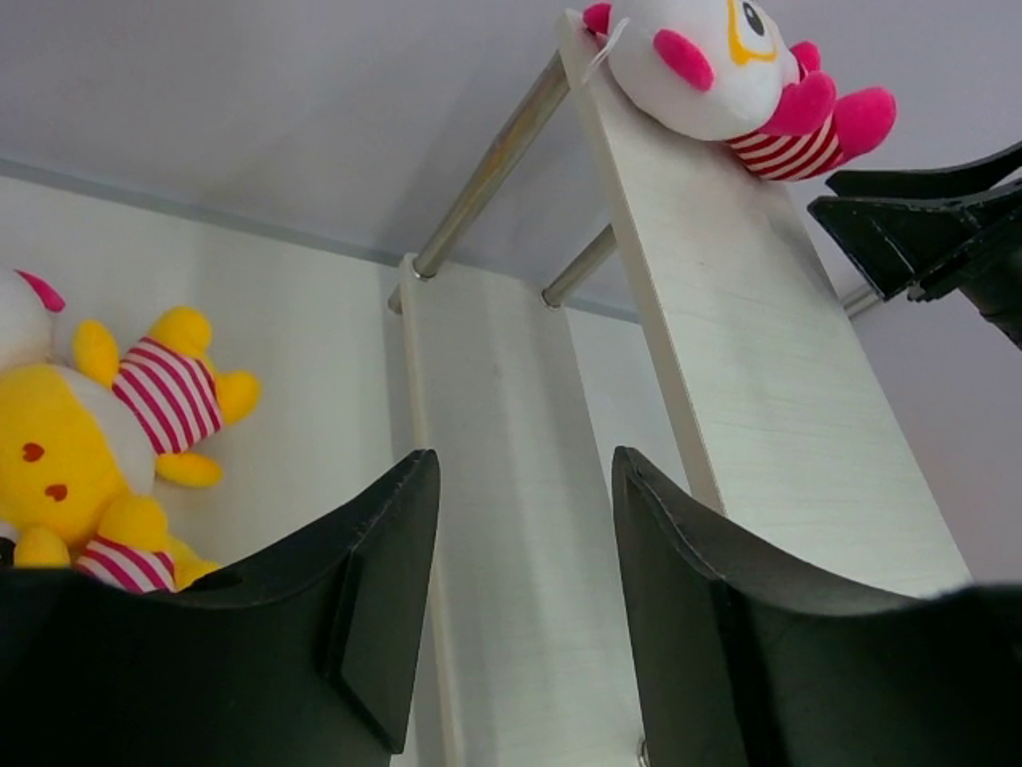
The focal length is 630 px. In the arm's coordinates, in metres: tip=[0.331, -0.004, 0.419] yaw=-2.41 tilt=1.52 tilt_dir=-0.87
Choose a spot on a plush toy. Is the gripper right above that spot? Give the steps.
Plush toy: pixel (708, 67)
Where the gripper would land: (233, 712)
Error right in the picture ≈ 0.108 m
Error up in the picture ≈ 0.276 m
Picture right, in the arm's axes = (cos(yaw), sin(yaw)) = (cos(-2.41), sin(-2.41)) = (-0.744, -0.668)
Picture up, in the arm's axes = (-sin(yaw), cos(yaw)) = (0.668, -0.744)
Move = error right × picture right + error up × picture up = 0.108 × (-0.744, -0.668) + 0.276 × (0.668, -0.744) = (0.104, -0.277) m
New position = tip + move = (0.331, -0.004) + (0.104, -0.277) = (0.435, -0.281) m
Distance to move = √(0.104² + (-0.277)²) = 0.296 m
Lined up (within 0.02 m)? 0.296 ≥ 0.02, so no
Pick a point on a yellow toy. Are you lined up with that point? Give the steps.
Yellow toy: pixel (80, 510)
Where the gripper would land: (233, 712)
Error right in the picture ≈ -0.127 m
Error up in the picture ≈ 0.090 m
Picture right, in the arm's axes = (cos(yaw), sin(yaw)) = (cos(-2.41), sin(-2.41)) = (-0.744, -0.668)
Picture up, in the arm's axes = (-sin(yaw), cos(yaw)) = (0.668, -0.744)
Move = error right × picture right + error up × picture up = -0.127 × (-0.744, -0.668) + 0.090 × (0.668, -0.744) = (0.155, 0.018) m
New position = tip + move = (0.331, -0.004) + (0.155, 0.018) = (0.486, 0.014) m
Distance to move = √(0.155² + 0.018²) = 0.156 m
Lined up (within 0.02 m)? 0.156 ≥ 0.02, so no
